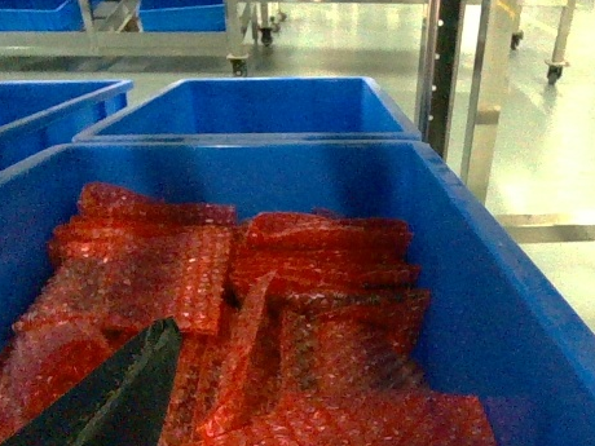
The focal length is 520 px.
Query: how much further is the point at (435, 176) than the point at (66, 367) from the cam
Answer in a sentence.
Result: The point at (435, 176) sits 3.8 inches further back.
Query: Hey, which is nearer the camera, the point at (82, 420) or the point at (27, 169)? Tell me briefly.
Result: Looks like the point at (82, 420).
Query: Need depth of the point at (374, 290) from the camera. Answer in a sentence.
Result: It's 15.8 inches away.
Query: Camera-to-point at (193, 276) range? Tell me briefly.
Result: Roughly 14.9 inches.
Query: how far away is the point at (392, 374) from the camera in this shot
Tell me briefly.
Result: Maybe 14.3 inches.
